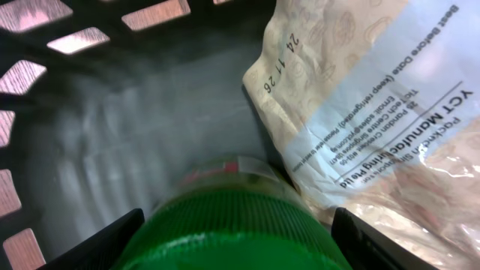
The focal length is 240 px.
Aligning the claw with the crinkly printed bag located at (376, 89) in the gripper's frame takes 35 mm right and 56 mm up.
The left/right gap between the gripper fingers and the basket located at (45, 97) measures 94 mm left.
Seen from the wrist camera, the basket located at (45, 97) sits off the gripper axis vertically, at 37 mm up.
